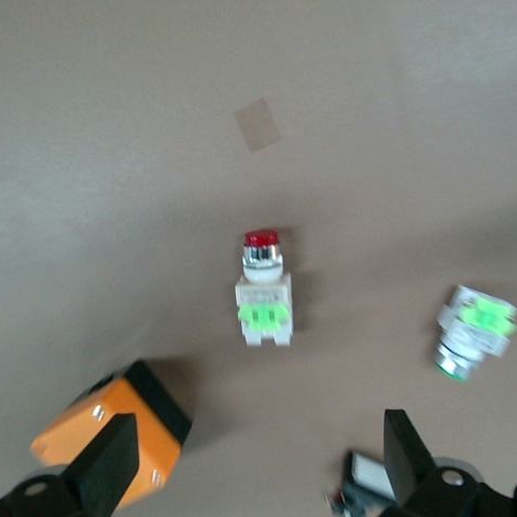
Looking at the image, how far left or right of the fingertips is the orange box near [158, 444]? Roughly is fine.
Left: 87 millimeters.
How far forward is the orange box near [158, 444], measured from the fingertips along where the gripper points? Roughly is fine.
Approximately 137 millimeters.
